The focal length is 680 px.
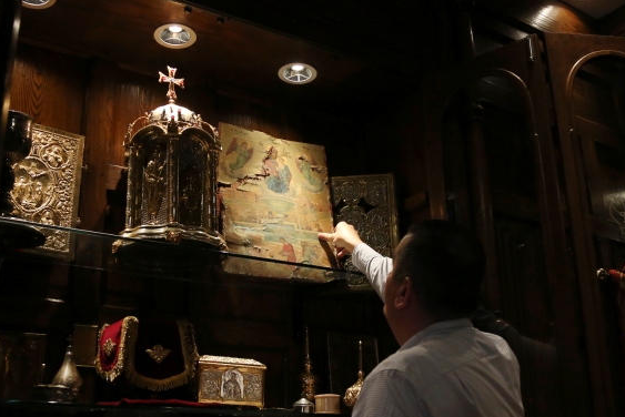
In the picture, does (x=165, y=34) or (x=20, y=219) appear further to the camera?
(x=165, y=34)

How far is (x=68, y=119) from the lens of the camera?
242 cm

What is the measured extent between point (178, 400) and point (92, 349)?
0.38m

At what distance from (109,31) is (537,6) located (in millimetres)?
2069

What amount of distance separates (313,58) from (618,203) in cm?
125

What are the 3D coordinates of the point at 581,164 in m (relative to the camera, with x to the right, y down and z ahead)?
(0.92, -0.15, 2.46)

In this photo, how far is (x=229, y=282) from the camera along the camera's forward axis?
2.53 m

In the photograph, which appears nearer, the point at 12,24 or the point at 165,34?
the point at 12,24

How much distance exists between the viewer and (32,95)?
2.36 meters

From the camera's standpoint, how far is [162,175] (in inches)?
90.5

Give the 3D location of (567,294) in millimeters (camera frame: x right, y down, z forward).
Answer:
(809, 277, 2228)

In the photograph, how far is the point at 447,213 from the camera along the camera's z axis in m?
2.63

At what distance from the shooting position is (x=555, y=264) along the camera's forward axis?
2271mm

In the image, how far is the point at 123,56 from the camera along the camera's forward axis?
2579 mm

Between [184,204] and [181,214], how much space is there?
0.04m

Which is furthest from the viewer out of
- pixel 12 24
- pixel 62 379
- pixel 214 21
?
pixel 214 21

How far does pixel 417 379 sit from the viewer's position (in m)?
1.43

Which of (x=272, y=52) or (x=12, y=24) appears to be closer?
(x=12, y=24)

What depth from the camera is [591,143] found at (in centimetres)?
254

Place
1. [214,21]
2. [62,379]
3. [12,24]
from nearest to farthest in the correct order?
1. [12,24]
2. [62,379]
3. [214,21]

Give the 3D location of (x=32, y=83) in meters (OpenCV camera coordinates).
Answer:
(-0.99, -0.44, 2.37)

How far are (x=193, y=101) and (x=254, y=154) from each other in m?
0.35

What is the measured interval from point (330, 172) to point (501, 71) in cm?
85
